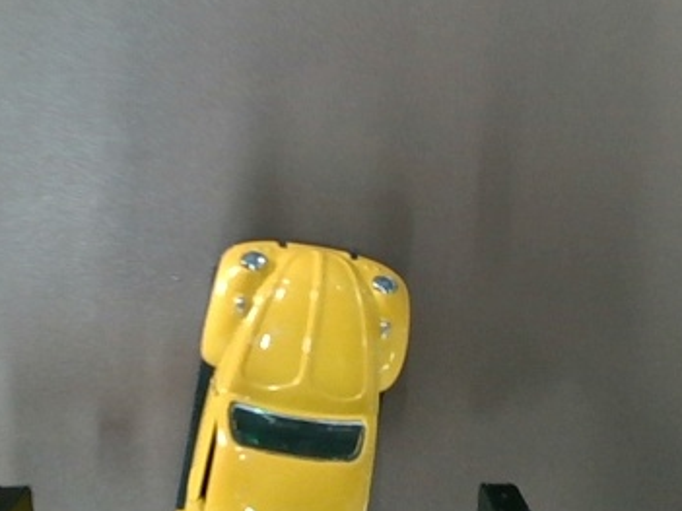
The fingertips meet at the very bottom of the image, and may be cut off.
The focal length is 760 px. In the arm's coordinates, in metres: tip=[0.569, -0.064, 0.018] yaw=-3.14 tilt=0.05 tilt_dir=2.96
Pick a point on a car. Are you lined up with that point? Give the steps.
Car: pixel (284, 469)
Where the gripper would land: (257, 499)
Gap right in the image ≈ 0.006 m
Gap up in the image ≈ 0.009 m
Image right, in the arm's axes = (cos(yaw), sin(yaw)) = (cos(-3.14), sin(-3.14)) = (-1.000, -0.002)
Image up, in the arm's axes = (-sin(yaw), cos(yaw)) = (0.002, -1.000)
Move = gap right × image right + gap up × image up = 0.006 × (-1.000, -0.002) + 0.009 × (0.002, -1.000) = (-0.006, -0.009) m
Goal = tip + move = (0.569, -0.064) + (-0.006, -0.009) = (0.563, -0.073) m
Distance to move = √((-0.006)² + (-0.009)²) = 0.011 m
Lined up (within 0.02 m)? 0.011 < 0.02, so yes
